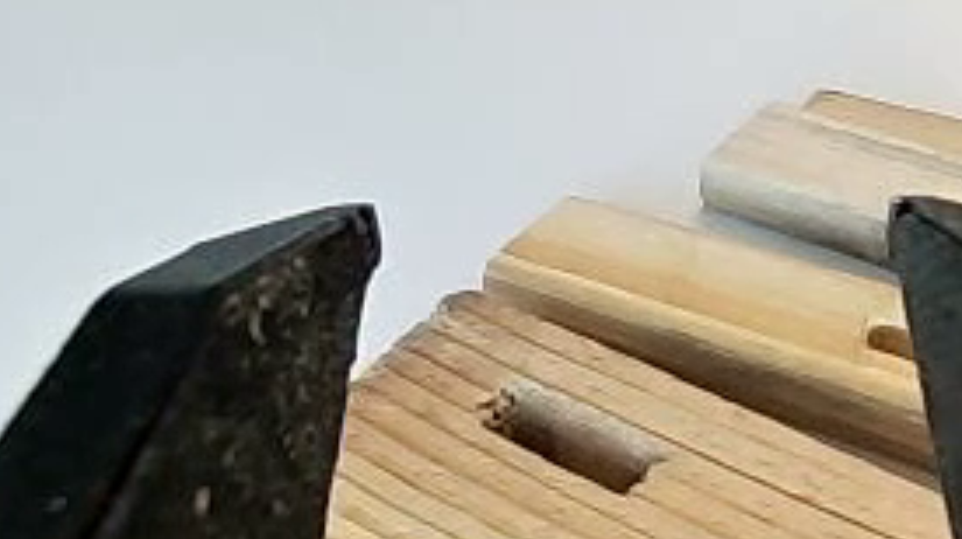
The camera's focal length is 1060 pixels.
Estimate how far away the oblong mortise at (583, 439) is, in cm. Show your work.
Physical size ≈ 3.7 cm
Edges: (493, 395), (644, 470)
Size in pixels = √((644 − 493)² + (470 − 395)²) = 169 px
Depth = focal length × physical size ÷ size in pixels = 1060 × 3.7 ÷ 169 = 23.2 cm
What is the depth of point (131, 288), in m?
0.073
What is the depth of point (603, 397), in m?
0.230
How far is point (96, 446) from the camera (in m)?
0.061
